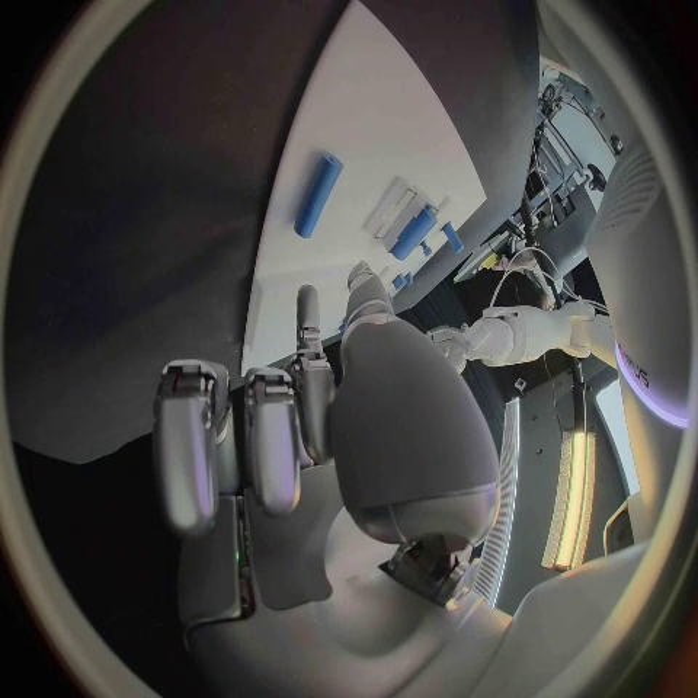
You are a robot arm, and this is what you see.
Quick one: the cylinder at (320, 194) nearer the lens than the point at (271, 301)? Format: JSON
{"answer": true}

